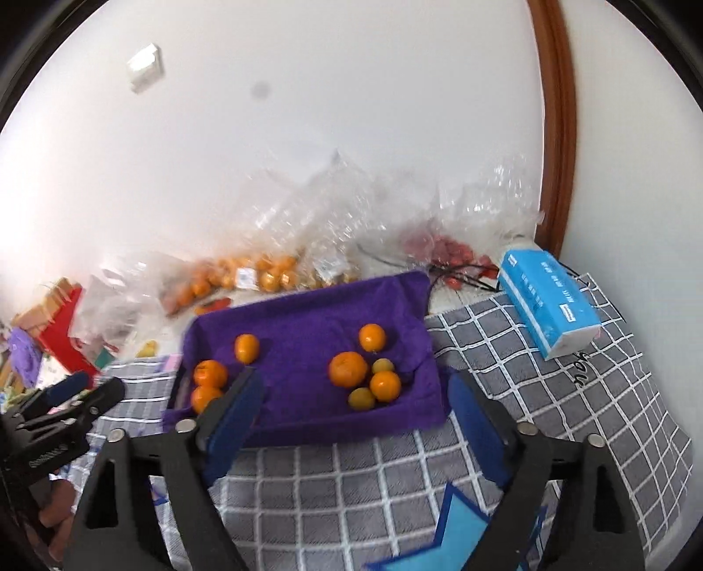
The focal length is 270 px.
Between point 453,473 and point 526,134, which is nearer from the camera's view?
point 453,473

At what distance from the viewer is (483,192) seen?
0.417 metres

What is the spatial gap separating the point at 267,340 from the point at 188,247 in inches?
13.52

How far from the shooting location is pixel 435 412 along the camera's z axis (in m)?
0.242

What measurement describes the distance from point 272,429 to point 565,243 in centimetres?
65.7

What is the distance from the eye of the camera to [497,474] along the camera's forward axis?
62 mm

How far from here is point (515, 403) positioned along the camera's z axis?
23.8 cm

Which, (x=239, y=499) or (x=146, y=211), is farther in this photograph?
(x=146, y=211)

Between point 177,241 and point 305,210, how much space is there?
0.328 m

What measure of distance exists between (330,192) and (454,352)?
1.026 feet

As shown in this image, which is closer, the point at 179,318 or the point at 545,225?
the point at 179,318

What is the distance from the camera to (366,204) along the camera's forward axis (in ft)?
1.345

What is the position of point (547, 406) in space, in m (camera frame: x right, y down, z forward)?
(0.206, 0.115, 0.223)

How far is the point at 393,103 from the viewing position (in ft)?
1.237

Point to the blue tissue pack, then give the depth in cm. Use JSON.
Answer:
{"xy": [548, 304], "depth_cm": 26.2}

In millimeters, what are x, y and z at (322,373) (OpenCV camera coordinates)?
(-42, 90, 318)

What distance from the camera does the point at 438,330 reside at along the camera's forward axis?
342mm

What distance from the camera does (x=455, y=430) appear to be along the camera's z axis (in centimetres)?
24.0
